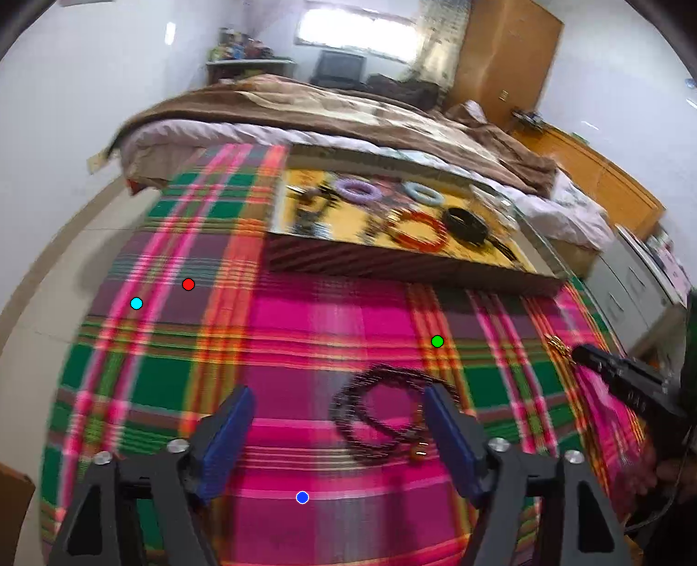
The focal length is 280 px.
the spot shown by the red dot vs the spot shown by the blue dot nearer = The spot shown by the blue dot
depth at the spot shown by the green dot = 7.6 in
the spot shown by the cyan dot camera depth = 6.2 in
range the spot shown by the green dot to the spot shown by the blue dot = 5.4 in
